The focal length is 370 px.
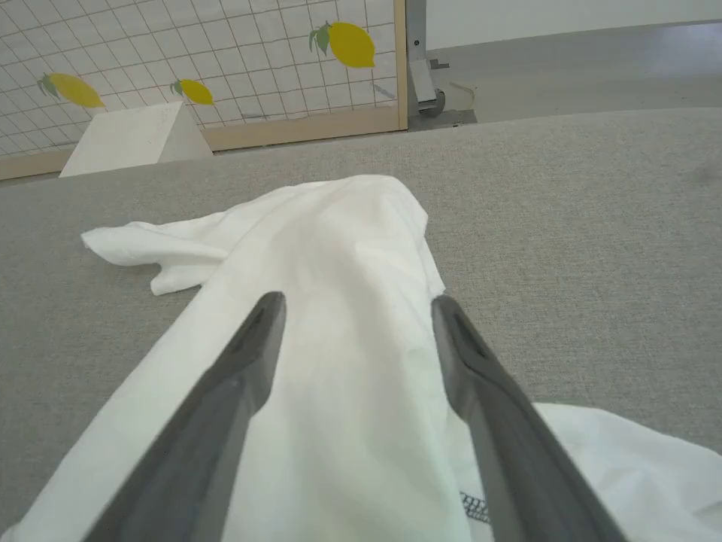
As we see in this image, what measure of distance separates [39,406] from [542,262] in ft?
1.005

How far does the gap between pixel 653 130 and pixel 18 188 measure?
55.8cm

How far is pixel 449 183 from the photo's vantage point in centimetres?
26.7

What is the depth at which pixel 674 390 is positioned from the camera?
0.584 ft

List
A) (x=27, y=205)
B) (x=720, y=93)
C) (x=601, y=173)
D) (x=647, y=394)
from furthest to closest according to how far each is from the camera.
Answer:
(x=720, y=93)
(x=27, y=205)
(x=601, y=173)
(x=647, y=394)

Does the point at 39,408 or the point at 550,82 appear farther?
the point at 550,82

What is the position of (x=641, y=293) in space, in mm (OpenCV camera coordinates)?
(153, 12, 206)

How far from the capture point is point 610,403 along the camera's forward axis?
0.177 meters

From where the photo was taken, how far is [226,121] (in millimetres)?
828

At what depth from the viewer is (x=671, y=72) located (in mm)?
865

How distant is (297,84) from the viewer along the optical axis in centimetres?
75.4

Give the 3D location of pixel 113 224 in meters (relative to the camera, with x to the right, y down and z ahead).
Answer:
(-0.198, -0.037, 0.284)

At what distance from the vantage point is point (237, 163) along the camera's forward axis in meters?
0.312

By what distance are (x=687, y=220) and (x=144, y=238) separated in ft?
1.117

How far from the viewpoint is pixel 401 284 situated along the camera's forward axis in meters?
0.168

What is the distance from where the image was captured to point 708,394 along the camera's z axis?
0.176 metres

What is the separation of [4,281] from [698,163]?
511mm

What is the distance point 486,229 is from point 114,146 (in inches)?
31.35

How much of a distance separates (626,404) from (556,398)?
3.2 centimetres

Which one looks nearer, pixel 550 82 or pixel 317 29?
pixel 317 29

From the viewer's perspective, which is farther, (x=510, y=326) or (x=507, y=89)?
(x=507, y=89)

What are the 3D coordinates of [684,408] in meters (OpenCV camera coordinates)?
(0.150, 0.064, 0.174)

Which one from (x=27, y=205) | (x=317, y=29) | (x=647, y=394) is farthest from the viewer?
(x=317, y=29)
